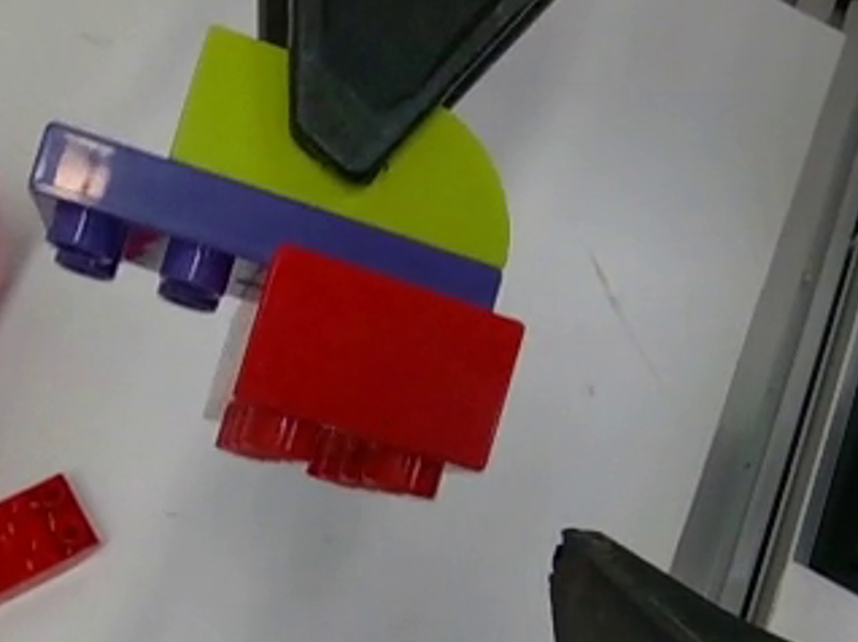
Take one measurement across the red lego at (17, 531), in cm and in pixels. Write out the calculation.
Physical span ≈ 3.3 cm
Edge pixels: (2, 500), (42, 580)
Span in the image = sqrt((42 - 2)^2 + (580 - 500)^2) = 89 px
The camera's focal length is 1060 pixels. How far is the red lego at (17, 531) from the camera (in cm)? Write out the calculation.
Distance = focal length * physical span / span in the image = 1060 * 3.3 / 89 = 39.3 cm
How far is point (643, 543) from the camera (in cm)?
45.4
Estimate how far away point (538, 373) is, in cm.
47.4
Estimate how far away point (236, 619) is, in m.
0.412
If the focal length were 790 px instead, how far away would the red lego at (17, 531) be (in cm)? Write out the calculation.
Distance = focal length * physical span / span in the image = 790 * 3.3 / 89 = 29.3 cm
